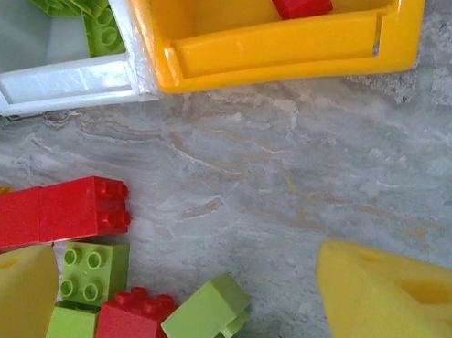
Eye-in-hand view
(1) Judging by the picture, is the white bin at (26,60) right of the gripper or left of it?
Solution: left
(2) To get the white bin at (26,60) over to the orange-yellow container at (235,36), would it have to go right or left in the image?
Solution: right
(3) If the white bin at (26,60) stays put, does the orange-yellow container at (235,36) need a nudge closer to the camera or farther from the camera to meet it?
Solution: farther
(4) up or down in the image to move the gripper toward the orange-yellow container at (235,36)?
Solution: up
